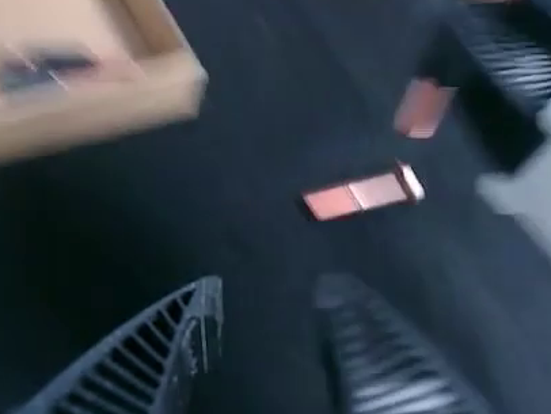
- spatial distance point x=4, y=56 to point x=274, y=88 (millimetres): 172
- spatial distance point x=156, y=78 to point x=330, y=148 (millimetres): 122
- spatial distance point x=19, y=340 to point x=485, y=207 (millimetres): 303
